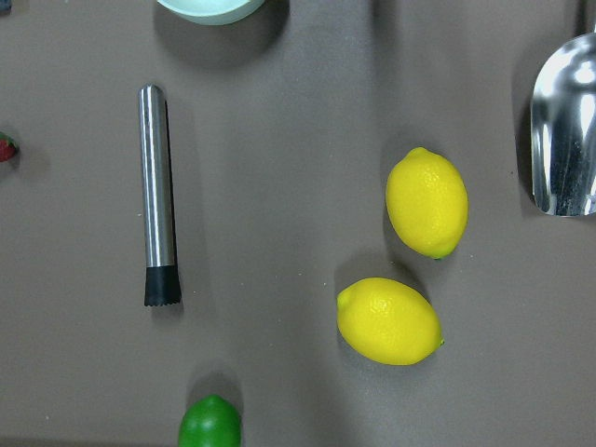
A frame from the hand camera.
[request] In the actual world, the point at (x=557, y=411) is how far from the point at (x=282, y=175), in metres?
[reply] 0.320
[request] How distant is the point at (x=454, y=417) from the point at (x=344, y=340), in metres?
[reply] 0.118
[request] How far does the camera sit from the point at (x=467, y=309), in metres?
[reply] 0.385
